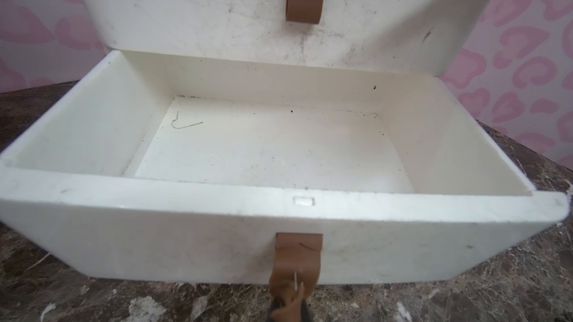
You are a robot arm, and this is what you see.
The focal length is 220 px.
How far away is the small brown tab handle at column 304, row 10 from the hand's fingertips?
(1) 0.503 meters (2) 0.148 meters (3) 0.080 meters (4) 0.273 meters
(2) 0.148 meters
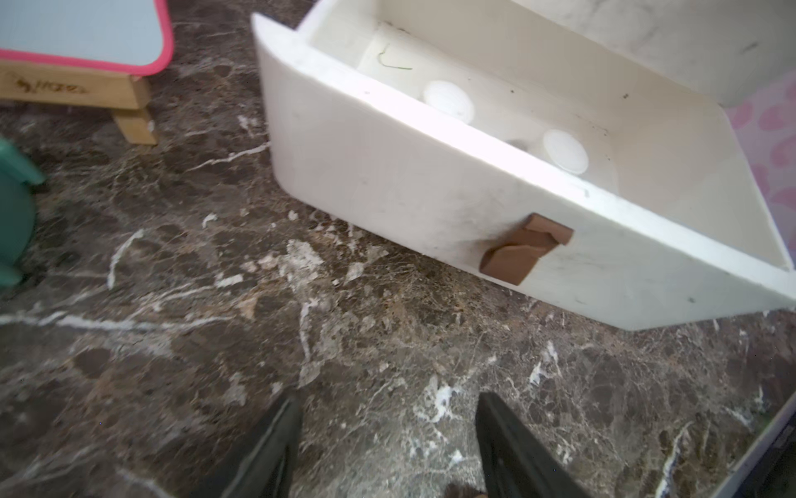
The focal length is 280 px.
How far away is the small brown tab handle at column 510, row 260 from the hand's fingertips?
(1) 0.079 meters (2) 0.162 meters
(1) 0.079 meters
